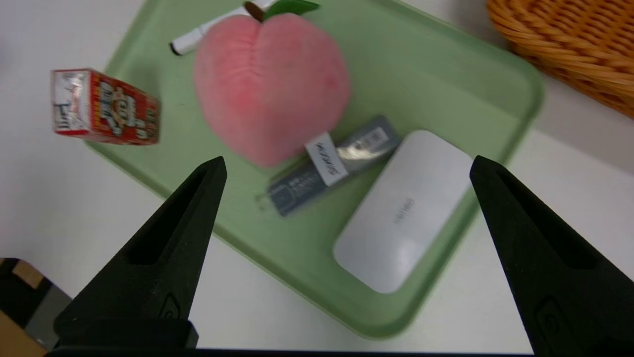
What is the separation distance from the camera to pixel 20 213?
34.3 centimetres

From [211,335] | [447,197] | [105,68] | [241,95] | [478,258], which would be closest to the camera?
[241,95]

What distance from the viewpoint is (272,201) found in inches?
11.21

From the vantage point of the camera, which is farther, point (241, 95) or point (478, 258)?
point (478, 258)

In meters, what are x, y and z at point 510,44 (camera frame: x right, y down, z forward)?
(0.161, -0.115, 0.269)

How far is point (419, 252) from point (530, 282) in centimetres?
16.9

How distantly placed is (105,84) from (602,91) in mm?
381

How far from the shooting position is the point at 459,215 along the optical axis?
0.273 meters

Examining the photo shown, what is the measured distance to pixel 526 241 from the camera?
0.084 m

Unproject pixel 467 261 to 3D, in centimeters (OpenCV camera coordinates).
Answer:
(12.5, 6.8, 27.1)

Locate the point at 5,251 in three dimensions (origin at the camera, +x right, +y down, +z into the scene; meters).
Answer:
(-0.337, 0.076, 0.342)

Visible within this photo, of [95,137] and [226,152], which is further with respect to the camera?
[226,152]

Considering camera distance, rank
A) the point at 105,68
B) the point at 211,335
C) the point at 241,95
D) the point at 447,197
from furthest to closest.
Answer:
the point at 105,68, the point at 211,335, the point at 447,197, the point at 241,95

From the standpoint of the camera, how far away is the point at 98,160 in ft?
1.099

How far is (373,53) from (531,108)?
0.474ft

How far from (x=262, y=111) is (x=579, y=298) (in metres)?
0.204

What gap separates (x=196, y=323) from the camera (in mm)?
302

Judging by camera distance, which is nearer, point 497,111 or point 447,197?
point 447,197

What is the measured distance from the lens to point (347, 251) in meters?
0.259

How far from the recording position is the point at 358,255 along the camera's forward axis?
257 millimetres

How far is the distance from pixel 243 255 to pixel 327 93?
164mm

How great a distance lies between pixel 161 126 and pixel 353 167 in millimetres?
200

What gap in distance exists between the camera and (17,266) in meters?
0.342
